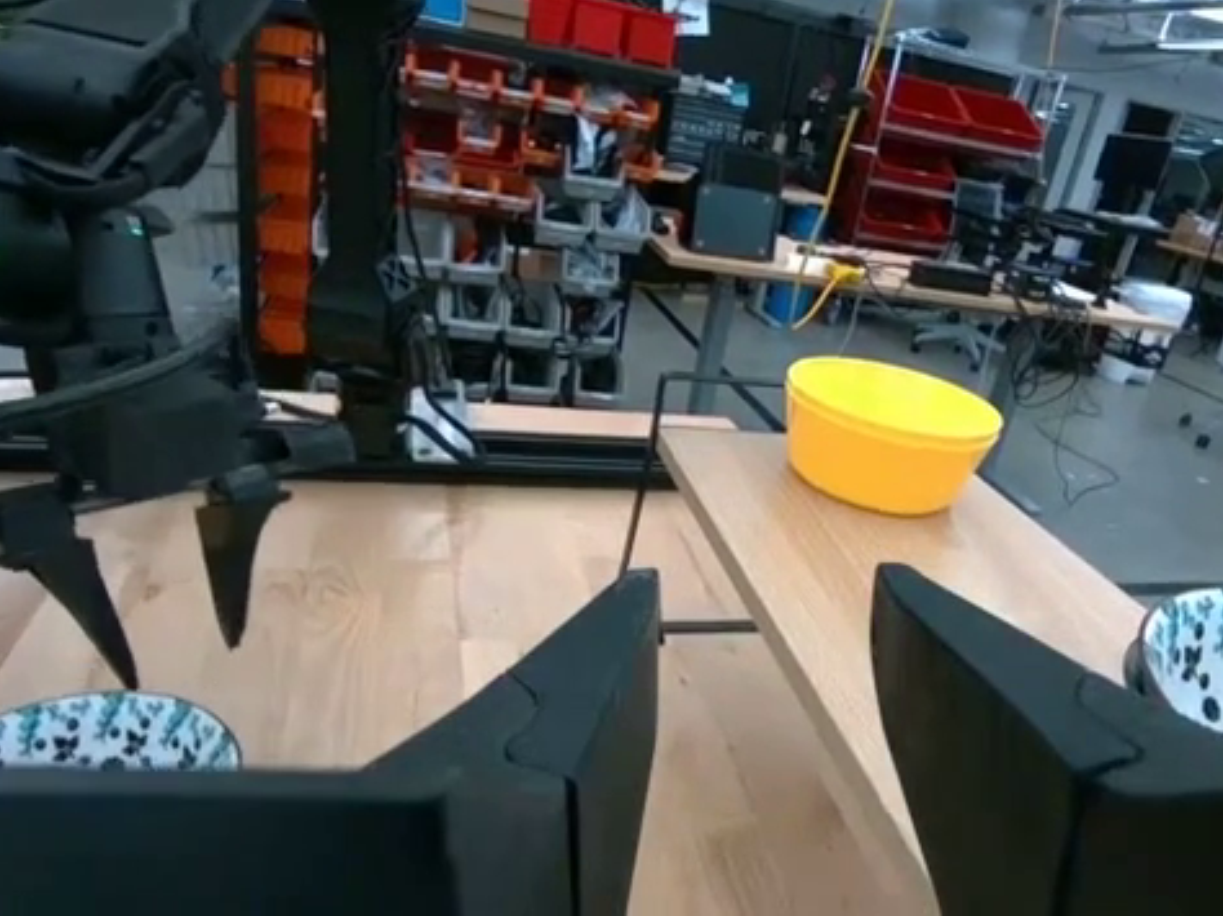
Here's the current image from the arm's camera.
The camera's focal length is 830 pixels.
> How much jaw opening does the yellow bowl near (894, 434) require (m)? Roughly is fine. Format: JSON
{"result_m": 0.10}
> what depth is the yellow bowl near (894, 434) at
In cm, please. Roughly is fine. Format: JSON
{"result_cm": 41}
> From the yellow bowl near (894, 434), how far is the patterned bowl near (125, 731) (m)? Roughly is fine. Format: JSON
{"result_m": 0.38}
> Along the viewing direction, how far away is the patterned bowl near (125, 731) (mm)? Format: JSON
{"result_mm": 354}
